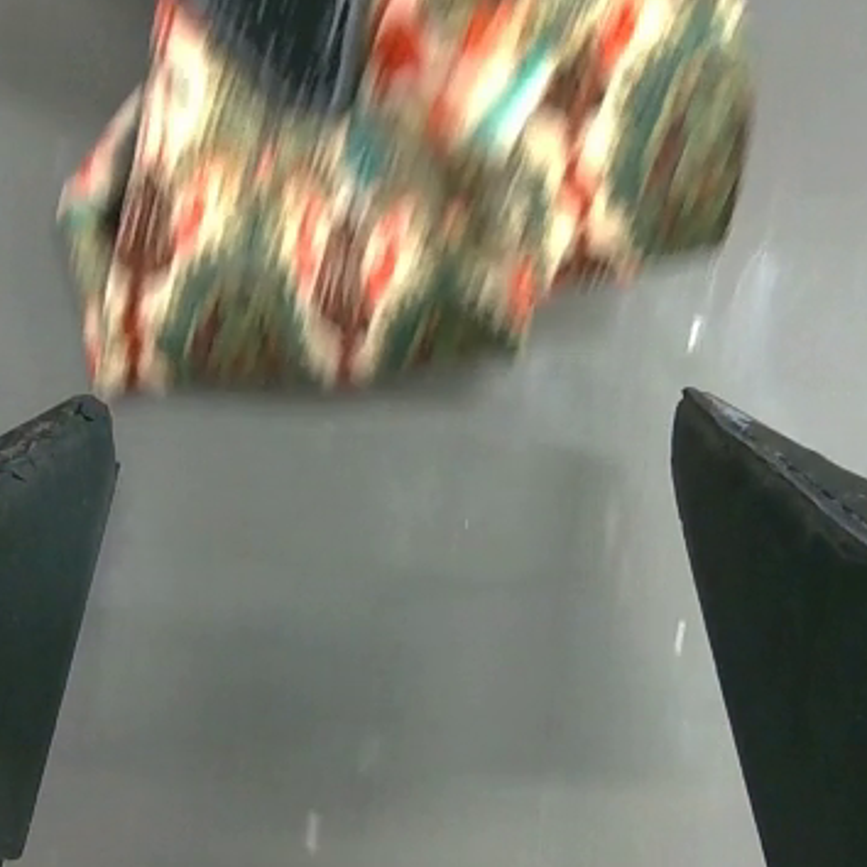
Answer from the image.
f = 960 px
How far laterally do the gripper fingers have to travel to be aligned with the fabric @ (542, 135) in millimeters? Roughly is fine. Right by 22 mm
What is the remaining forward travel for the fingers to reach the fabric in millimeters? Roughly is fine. 24 mm
